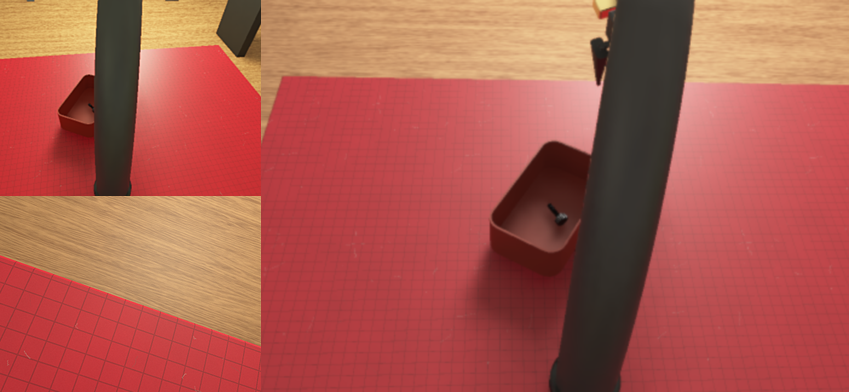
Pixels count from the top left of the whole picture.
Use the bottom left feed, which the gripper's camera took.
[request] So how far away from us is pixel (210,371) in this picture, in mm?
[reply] It's roughly 203 mm from the lens.
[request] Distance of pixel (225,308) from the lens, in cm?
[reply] Approximately 121.8 cm.
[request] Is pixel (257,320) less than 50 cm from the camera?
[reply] No
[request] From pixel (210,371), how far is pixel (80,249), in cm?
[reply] My estimate is 106.2 cm.
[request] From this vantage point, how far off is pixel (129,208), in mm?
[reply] Maybe 1291 mm.
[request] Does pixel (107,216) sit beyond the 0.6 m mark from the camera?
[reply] Yes
